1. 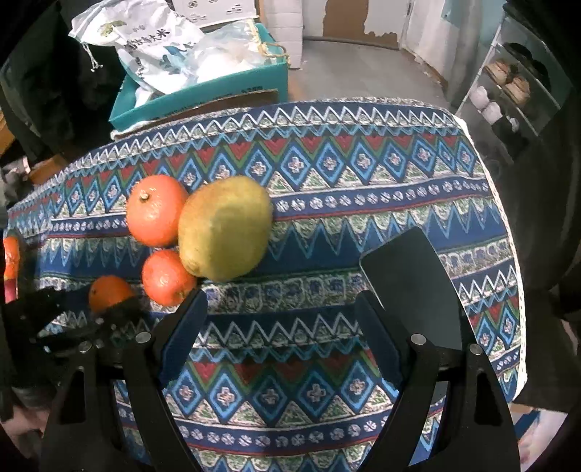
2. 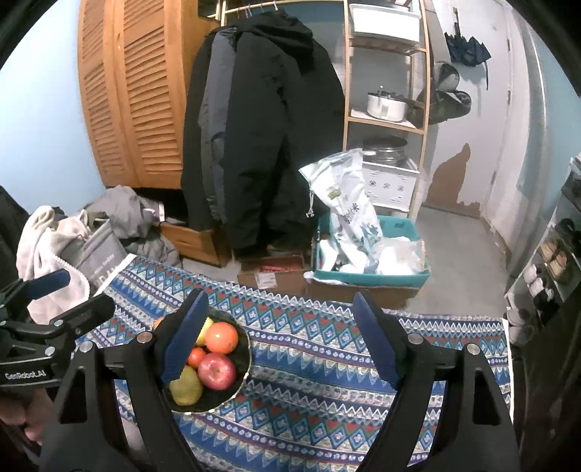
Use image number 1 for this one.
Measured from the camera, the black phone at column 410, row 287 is 16.4 cm away.
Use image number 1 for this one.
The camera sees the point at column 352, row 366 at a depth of 15.3 cm.
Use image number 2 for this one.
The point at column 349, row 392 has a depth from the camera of 32.9 cm.
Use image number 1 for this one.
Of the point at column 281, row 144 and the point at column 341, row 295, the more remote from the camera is the point at column 281, row 144.
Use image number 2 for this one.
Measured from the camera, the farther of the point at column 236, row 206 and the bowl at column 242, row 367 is the point at column 236, row 206.
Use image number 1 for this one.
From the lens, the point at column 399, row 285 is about 16.7 cm away.
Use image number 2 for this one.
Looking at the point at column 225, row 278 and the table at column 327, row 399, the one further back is the point at column 225, row 278.
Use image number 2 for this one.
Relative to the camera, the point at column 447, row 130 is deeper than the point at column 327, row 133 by 44.6 cm.
